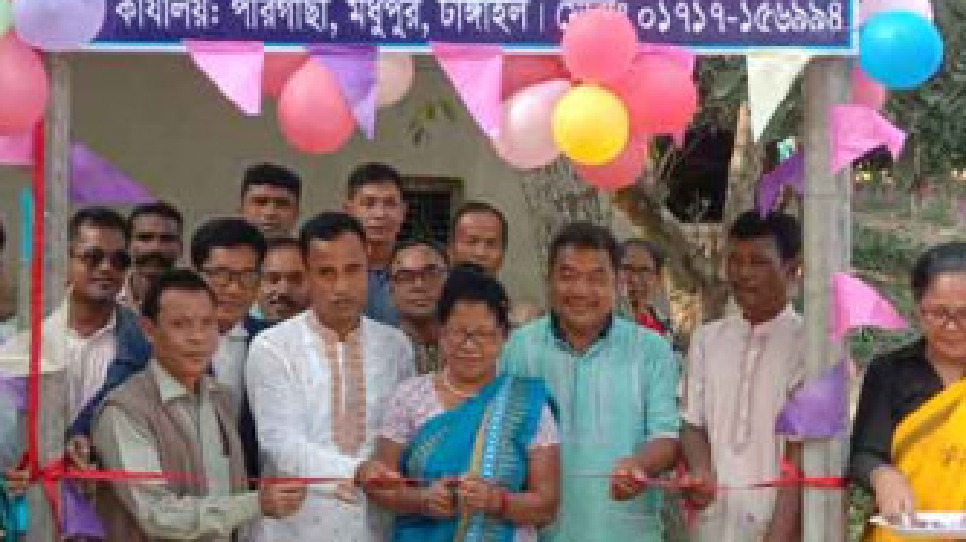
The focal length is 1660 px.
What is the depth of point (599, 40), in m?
3.48
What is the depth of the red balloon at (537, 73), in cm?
366.4
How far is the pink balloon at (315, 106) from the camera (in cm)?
355.5
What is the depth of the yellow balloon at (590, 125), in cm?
348.6
